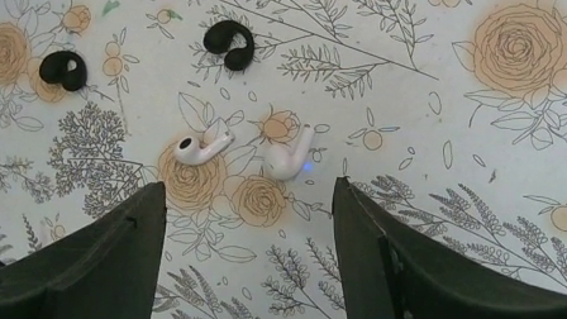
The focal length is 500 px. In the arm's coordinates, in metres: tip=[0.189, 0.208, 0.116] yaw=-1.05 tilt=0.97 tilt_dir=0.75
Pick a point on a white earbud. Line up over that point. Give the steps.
White earbud: at (282, 162)
Where the gripper would land: (316, 181)
Gap right in the image ≈ -0.014 m
Gap up in the image ≈ 0.009 m
Image right, in the arm's axes = (cos(yaw), sin(yaw)) = (cos(-1.05), sin(-1.05)) = (0.498, -0.867)
Image up, in the arm's axes = (-sin(yaw), cos(yaw)) = (0.867, 0.498)
Move = gap right × image right + gap up × image up = -0.014 × (0.498, -0.867) + 0.009 × (0.867, 0.498) = (0.001, 0.017) m
Goal = tip + move = (0.189, 0.208) + (0.001, 0.017) = (0.190, 0.225) m
Distance to move = √(0.001² + 0.017²) = 0.017 m
Lined up to begin with (within 0.02 m)? 0.017 < 0.02, so yes
